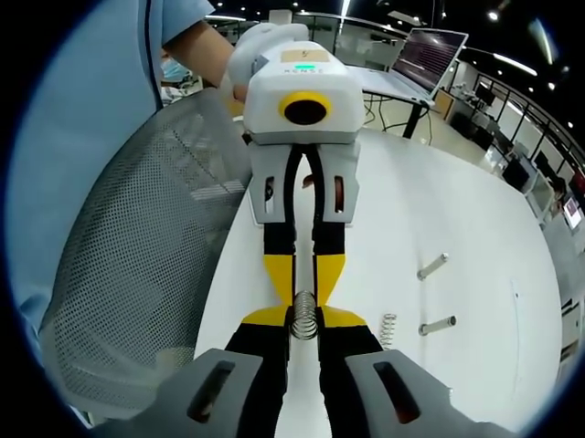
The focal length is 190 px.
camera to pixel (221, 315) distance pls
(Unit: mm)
It's 187 millimetres away.

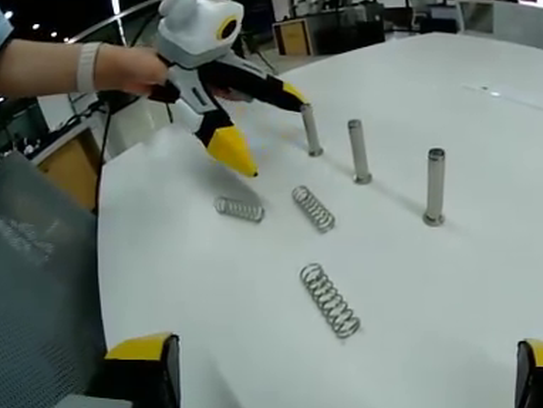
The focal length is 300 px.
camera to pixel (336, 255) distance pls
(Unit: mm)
It's 205 millimetres away.

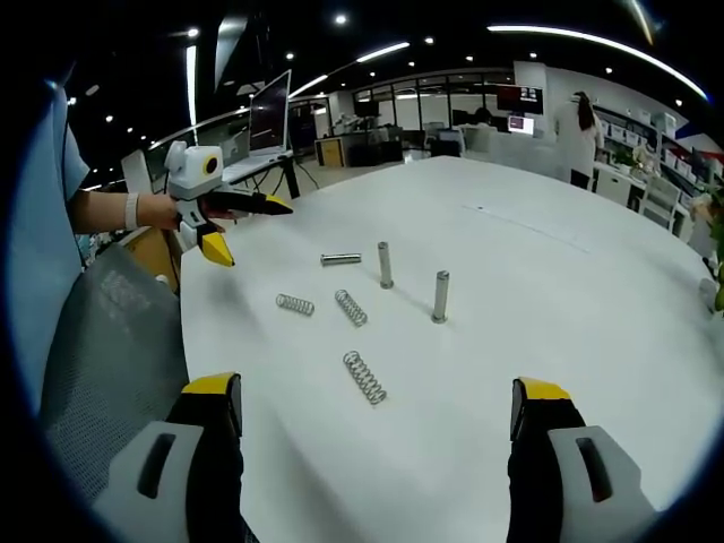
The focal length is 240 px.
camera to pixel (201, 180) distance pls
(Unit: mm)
It's 233 millimetres away.

